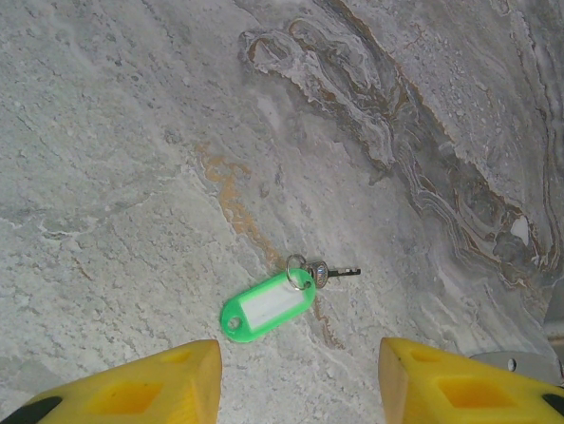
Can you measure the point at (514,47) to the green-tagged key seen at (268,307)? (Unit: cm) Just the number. 25.3
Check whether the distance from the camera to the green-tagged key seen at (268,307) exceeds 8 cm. Yep
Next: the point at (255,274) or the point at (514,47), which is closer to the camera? point at (255,274)
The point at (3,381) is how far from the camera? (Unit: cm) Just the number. 13.5
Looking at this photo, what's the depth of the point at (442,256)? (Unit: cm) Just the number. 22.5
